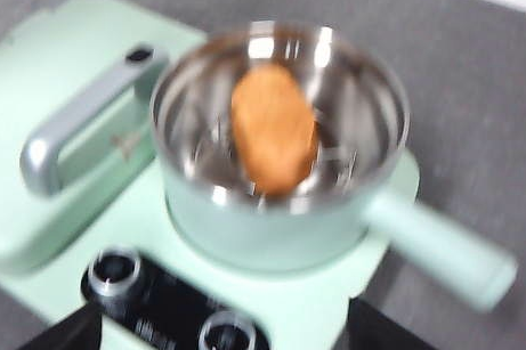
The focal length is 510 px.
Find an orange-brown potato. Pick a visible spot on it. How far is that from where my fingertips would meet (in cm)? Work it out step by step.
Where the fingertips would meet: pixel (226, 316), depth ≈ 12.3 cm
Orange-brown potato: pixel (273, 117), depth ≈ 31.2 cm
Forward = object depth − fingertip depth = 31.2 − 12.3 = 18.9 cm
Right of the fingertips ≈ 3.0 cm
Down from the fingertips ≈ -7.5 cm
Total distance = √(forward² + right² + down²) = √(18.9² + 3.0² + (-7.5)²) = 20.6 cm
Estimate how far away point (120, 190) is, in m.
0.385
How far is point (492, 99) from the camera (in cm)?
51.3
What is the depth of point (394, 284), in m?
0.399
